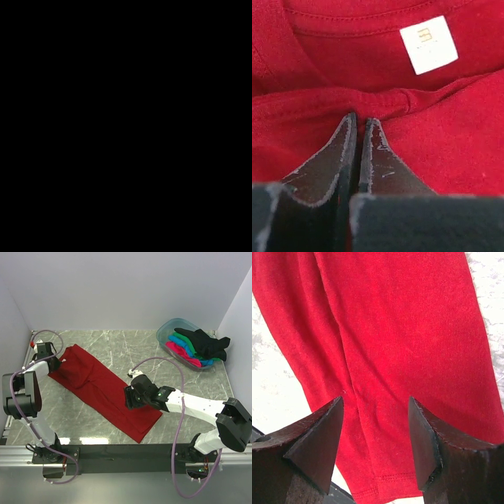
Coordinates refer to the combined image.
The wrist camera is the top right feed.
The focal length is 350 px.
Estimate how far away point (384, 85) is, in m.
0.17
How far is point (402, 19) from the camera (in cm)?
17.2
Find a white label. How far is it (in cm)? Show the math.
Pixel: (427, 50)
Opposite edges: (421, 22), (437, 67)
Apparent size = sqrt((437 - 421)**2 + (67 - 22)**2) = 48 px
True size ~ 2.4 cm
Depth = focal length * true size / apparent size = 350 * 2.4 / 48 = 17.5 cm
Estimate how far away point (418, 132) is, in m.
0.17
